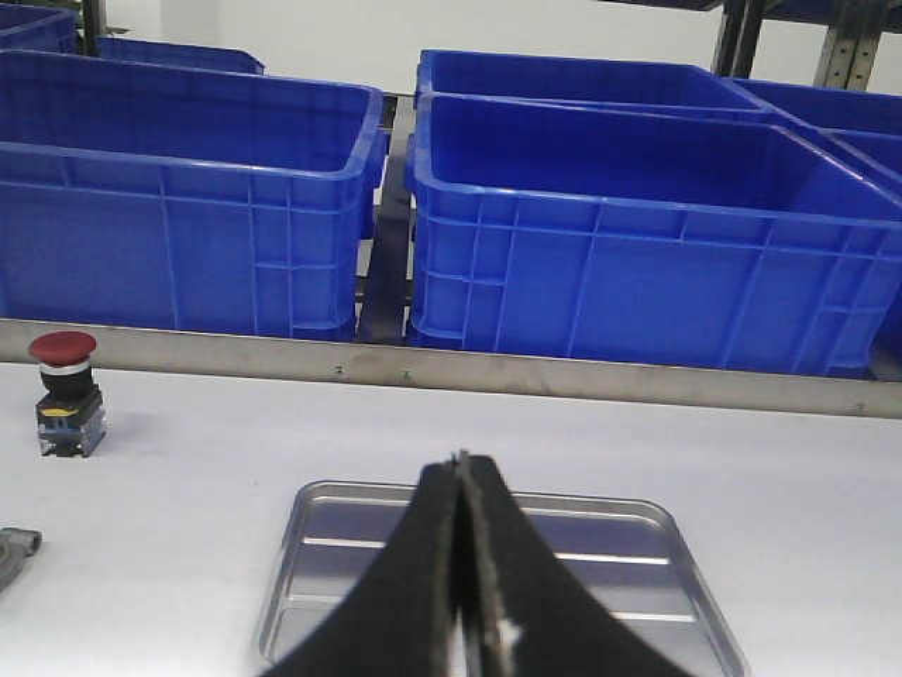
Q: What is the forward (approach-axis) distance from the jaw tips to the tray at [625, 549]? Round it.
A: 25 centimeters or so.
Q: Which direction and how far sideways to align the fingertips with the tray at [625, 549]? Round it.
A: About 10 centimeters right, I think.
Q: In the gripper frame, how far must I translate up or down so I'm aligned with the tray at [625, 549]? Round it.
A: Shift 21 centimeters down.
